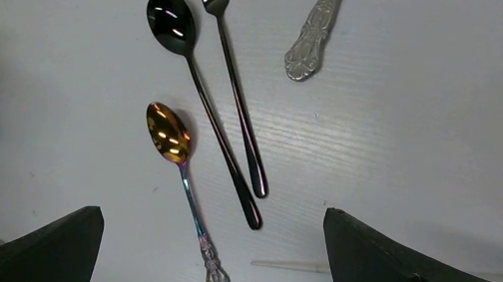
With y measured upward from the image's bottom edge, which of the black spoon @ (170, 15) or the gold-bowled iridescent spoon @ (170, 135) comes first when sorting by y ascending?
The gold-bowled iridescent spoon.

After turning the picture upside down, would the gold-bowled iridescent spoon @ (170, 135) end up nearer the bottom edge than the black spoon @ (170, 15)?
No.

